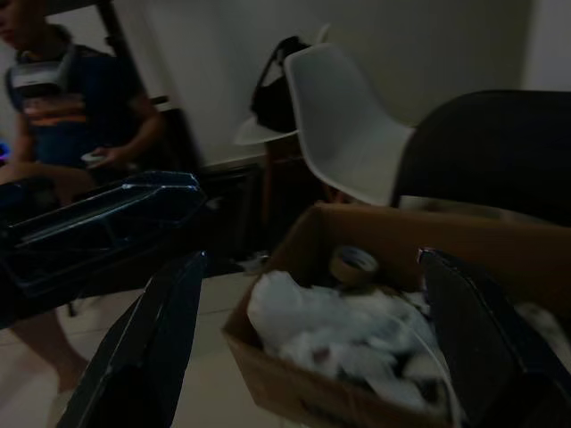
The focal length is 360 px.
In terms of distance from the camera, does the tape roll at [354, 264] exceed the person at [62, 99]? Answer: No.
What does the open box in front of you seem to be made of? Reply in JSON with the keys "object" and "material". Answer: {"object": "open box", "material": "cardboard"}
How far into the scene is pixel [508, 357], counting from the camera (cm)? Answer: It's about 6.8 cm away.
What's the depth of pixel [33, 125] in this frame (cm)? Answer: The camera is 117.9 cm from pixel [33, 125].
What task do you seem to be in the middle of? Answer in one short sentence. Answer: I seem to be reaching towards an open box of items, perhaps to pick something out or put something in.
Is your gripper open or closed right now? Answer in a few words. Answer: It's open.
